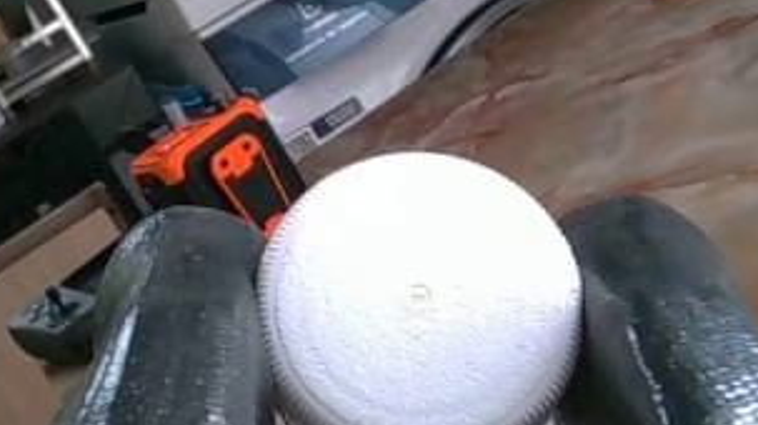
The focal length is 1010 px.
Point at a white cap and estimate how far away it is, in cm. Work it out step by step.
Location: (416, 278)
Endpoints: (263, 327), (579, 327)
Apparent size = 579 - 263 = 316 px
True size ≈ 2.7 cm
Distance = focal length * true size / apparent size = 1010 * 2.7 / 316 = 8.6 cm
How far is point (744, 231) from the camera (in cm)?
38.1
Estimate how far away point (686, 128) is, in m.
0.48
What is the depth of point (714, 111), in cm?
48.1
